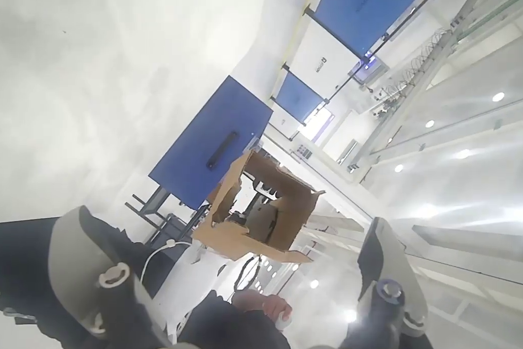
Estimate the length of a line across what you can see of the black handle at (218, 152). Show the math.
Real size ≈ 13.9 cm
Edges: (207, 168), (236, 131)
Size in the image = √((236 − 207)² + (168 − 131)²) = 47 px
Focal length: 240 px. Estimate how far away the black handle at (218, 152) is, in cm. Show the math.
Distance from the camera = focal length × real size ÷ size in the image = 240 × 13.9 ÷ 47 = 71.0 cm
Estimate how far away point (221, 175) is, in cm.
75.7
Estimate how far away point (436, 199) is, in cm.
496.8
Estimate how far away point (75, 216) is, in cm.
9.5
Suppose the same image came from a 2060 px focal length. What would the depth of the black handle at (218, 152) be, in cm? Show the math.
Distance from the camera = focal length × real size ÷ size in the image = 2060 × 13.9 ÷ 47 = 609.2 cm
